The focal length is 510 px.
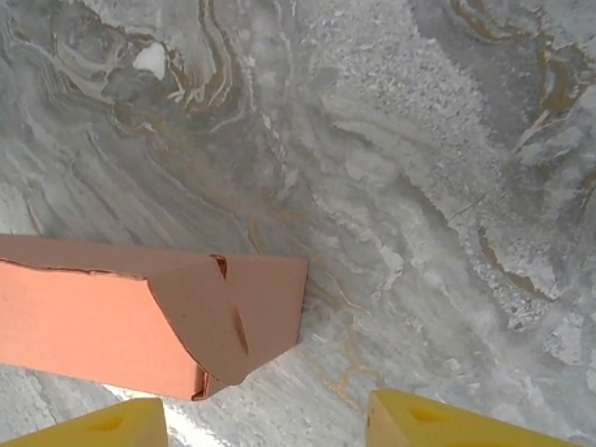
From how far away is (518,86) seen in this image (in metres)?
0.227

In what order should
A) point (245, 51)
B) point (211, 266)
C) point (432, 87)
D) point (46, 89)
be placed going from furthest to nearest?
1. point (46, 89)
2. point (245, 51)
3. point (432, 87)
4. point (211, 266)

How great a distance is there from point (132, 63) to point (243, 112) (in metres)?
0.074

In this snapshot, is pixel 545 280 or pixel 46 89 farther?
pixel 46 89

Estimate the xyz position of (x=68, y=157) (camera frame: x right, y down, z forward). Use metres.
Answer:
(-0.129, -0.038, 0.278)

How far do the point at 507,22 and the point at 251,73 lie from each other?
0.394ft

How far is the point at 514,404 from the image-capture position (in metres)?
0.213

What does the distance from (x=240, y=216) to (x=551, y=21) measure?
0.534 feet

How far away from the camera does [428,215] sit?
229mm

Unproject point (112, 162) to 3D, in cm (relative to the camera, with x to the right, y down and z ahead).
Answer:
(-10.1, -3.3, 27.0)

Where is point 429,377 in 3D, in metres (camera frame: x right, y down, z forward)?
(0.056, 0.066, 0.221)

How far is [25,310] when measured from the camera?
0.482 ft

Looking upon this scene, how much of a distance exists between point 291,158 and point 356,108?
38 mm

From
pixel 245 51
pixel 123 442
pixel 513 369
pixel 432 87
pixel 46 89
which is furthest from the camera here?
pixel 46 89

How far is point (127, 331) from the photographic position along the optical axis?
5.50 inches

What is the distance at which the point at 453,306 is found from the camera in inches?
8.76

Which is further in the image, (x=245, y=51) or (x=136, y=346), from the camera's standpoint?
(x=245, y=51)

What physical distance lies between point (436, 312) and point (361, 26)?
0.138m

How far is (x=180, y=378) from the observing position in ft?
0.456

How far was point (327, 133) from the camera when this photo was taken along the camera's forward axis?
245 millimetres

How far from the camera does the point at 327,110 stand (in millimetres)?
246

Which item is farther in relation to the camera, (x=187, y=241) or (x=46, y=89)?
(x=46, y=89)

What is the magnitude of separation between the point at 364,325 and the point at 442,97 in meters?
0.108
